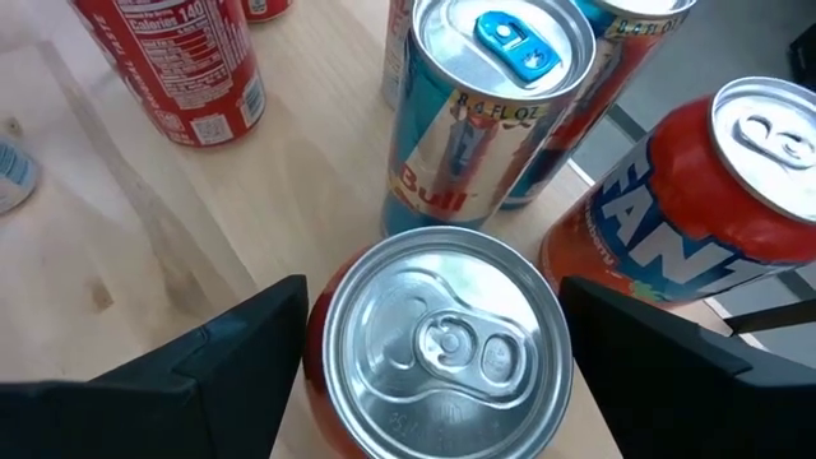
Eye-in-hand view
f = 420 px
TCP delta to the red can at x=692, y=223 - Right: 8.0 centimetres; up: 1.1 centimetres; forward: 2.6 centimetres
